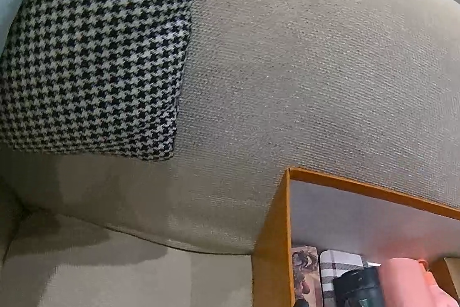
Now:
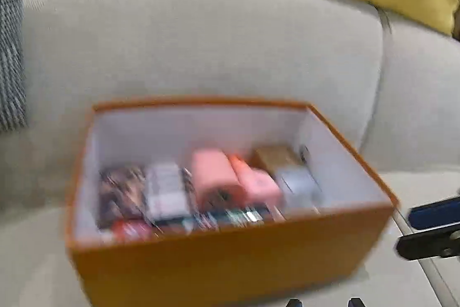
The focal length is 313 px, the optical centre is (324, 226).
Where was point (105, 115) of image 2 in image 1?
[298, 181]
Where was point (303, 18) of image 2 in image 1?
out of view
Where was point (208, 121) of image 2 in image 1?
[416, 224]
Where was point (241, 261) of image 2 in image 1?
out of view
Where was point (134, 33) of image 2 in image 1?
[366, 77]
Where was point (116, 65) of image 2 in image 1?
[328, 112]
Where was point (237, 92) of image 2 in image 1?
[455, 196]
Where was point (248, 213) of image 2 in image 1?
out of view
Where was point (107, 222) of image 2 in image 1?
out of view
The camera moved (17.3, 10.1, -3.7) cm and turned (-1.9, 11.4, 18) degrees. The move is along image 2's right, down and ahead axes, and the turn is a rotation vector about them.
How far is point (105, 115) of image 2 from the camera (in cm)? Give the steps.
Same point in image 1: (298, 181)
Lens distortion: too large to triangulate
Estimated depth ≈ 27.9 cm
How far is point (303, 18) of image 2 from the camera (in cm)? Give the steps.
Same point in image 1: out of view, so can't triangulate
Estimated depth ≈ 36.6 cm
